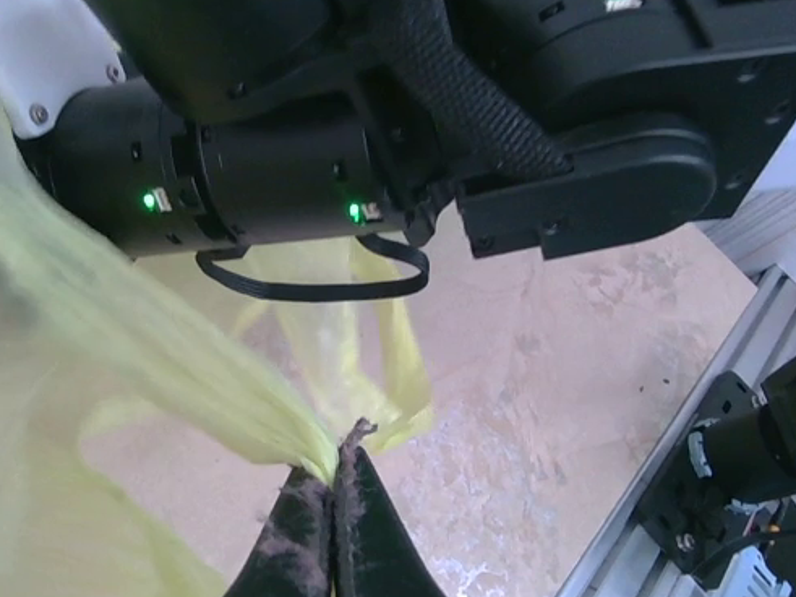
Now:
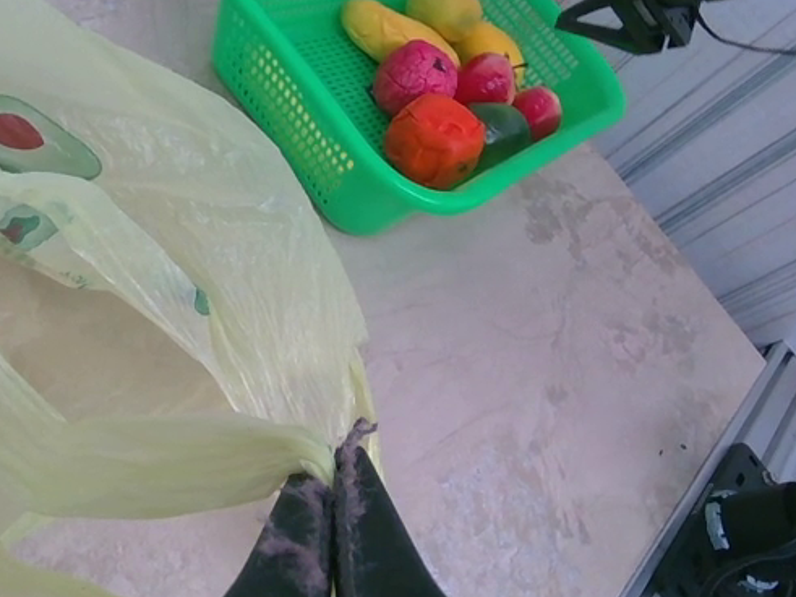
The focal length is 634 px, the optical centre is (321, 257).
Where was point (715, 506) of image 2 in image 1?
[697, 436]
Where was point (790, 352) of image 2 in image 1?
[784, 276]
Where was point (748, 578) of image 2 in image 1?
[733, 501]
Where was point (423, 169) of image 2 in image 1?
hidden
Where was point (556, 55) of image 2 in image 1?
hidden
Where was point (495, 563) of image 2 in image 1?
[466, 511]
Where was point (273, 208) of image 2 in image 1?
hidden
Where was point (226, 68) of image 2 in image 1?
hidden
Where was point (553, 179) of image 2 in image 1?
hidden
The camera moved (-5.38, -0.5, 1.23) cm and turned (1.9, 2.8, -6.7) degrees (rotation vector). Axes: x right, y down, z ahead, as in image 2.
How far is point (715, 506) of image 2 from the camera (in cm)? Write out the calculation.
Same point in image 1: (697, 436)
Lens distortion: small
Corrected for the turn = (697, 436) rotated by (-1.9, -2.8, 6.7) degrees = (636, 494)
Parallax in x = 636 - 715 = -79 px
Pixels from centre = 636 - 321 = 315 px
Depth = (focal length * move right - pixels from centre * move ahead) / parallax = (634 * (-5.38) - 315 * 1.23) / (-79) = (-3410.92 - 387.45) / (-79) = -3798.37 / (-79) = 48.1 cm
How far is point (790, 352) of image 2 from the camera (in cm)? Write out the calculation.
Same point in image 1: (784, 276)
Lens distortion: small
Corrected for the turn = (784, 276) rotated by (-1.9, -2.8, 6.7) degrees = (733, 347)
Parallax in x = 733 - 790 = -57 px
Pixels from centre = 733 - 321 = 412 px
Depth = (focal length * move right - pixels from centre * move ahead) / parallax = (634 * (-5.38) - 412 * 1.23) / (-57) = (-3410.92 - 506.76) / (-57) = -3917.68 / (-57) = 68.7 cm
